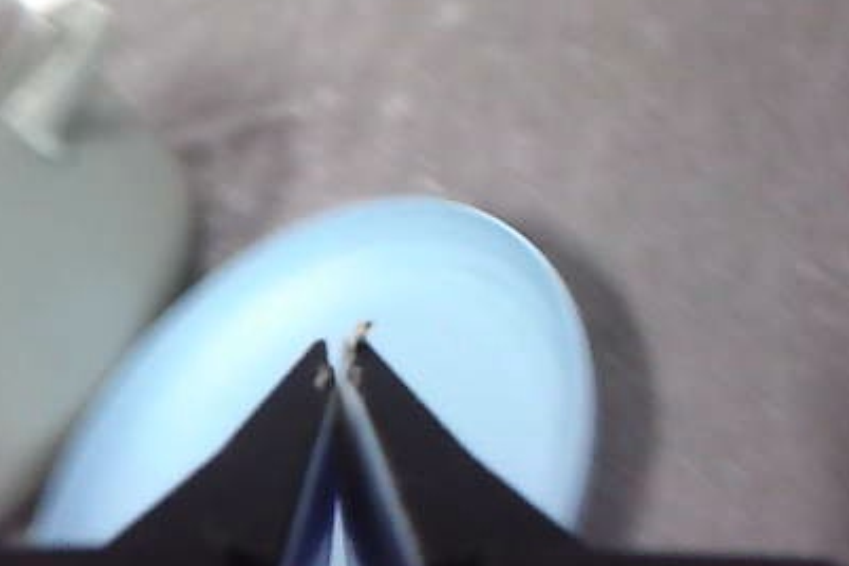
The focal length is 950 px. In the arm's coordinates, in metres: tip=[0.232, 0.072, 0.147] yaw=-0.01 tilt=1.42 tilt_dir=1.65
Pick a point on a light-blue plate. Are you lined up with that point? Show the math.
Light-blue plate: pixel (476, 319)
Going straight down, the gripper lands: below the image
Offset right in the image ≈ -0.014 m
Offset up in the image ≈ 0.140 m
Image right, in the arm's axes = (cos(yaw), sin(yaw)) = (cos(-0.01), sin(-0.01)) = (1.000, -0.010)
Image up, in the arm's axes = (-sin(yaw), cos(yaw)) = (0.010, 1.000)
Move = offset right × image right + offset up × image up = -0.014 × (1.000, -0.010) + 0.140 × (0.010, 1.000) = (-0.013, 0.140) m
Target = tip + move = (0.232, 0.072) + (-0.013, 0.140) = (0.219, 0.212) m
Distance to move = √((-0.013)² + 0.140²) = 0.141 m
Lined up (within 0.02 m)? 0.141 ≥ 0.02, so no
